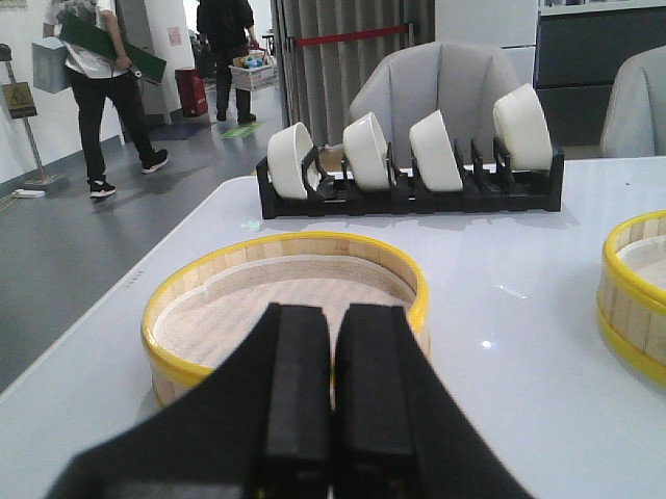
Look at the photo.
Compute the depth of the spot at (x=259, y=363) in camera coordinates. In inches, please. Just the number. 4
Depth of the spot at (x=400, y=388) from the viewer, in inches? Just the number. 3
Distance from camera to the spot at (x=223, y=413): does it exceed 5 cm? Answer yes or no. Yes.
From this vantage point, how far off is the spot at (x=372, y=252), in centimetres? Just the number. 48
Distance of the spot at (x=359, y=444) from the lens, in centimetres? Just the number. 7
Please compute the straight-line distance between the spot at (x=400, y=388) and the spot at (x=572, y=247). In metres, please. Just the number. 0.55
